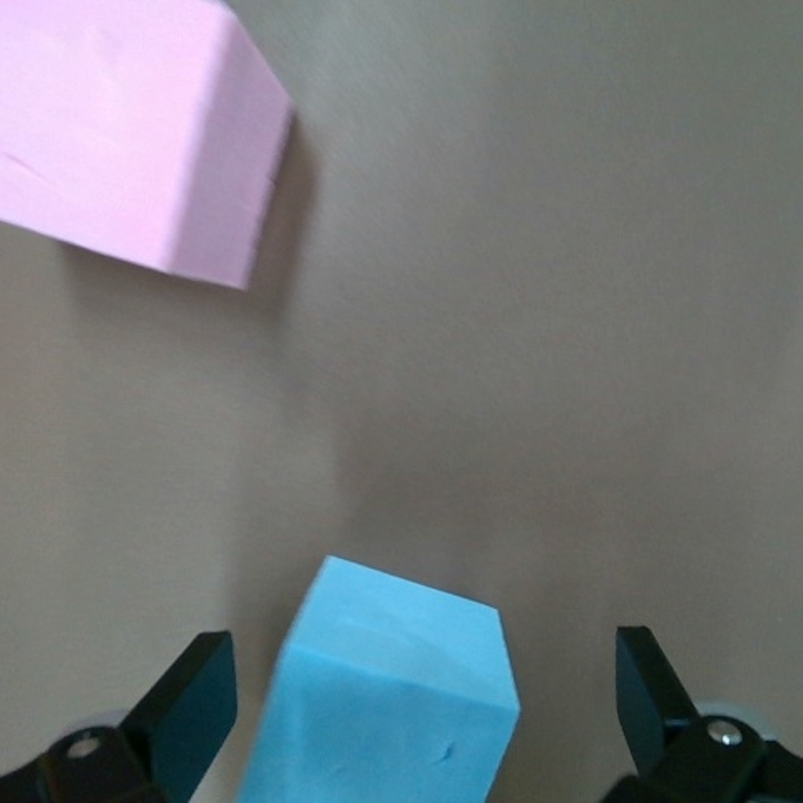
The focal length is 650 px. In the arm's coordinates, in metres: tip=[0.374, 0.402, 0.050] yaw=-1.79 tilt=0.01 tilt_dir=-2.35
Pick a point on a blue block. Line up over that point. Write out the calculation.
Blue block: pixel (392, 706)
Going straight down, the gripper lands at: (433, 562)
Gap right in the image ≈ -0.008 m
Gap up in the image ≈ -0.013 m
Image right, in the arm's axes = (cos(yaw), sin(yaw)) = (cos(-1.79), sin(-1.79)) = (-0.217, -0.976)
Image up, in the arm's axes = (-sin(yaw), cos(yaw)) = (0.976, -0.217)
Move = gap right × image right + gap up × image up = -0.008 × (-0.217, -0.976) + (-0.013) × (0.976, -0.217) = (-0.011, 0.011) m
Goal = tip + move = (0.374, 0.402) + (-0.011, 0.011) = (0.363, 0.413) m
Distance to move = √((-0.011)² + 0.011²) = 0.016 m
Already lined up (within 0.02 m)? 0.016 < 0.02, so yes
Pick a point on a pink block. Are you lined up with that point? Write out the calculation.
Pink block: pixel (114, 126)
Going straight down, the gripper lands at: (433, 562)
Gap right in the image ≈ -0.067 m
Gap up in the image ≈ 0.124 m
Image right, in the arm's axes = (cos(yaw), sin(yaw)) = (cos(-1.79), sin(-1.79)) = (-0.217, -0.976)
Image up, in the arm's axes = (-sin(yaw), cos(yaw)) = (0.976, -0.217)
Move = gap right × image right + gap up × image up = -0.067 × (-0.217, -0.976) + 0.124 × (0.976, -0.217) = (0.136, 0.038) m
Goal = tip + move = (0.374, 0.402) + (0.136, 0.038) = (0.510, 0.440) m
Distance to move = √(0.136² + 0.038²) = 0.141 m
Lined up (within 0.02 m)? 0.141 ≥ 0.02, so no
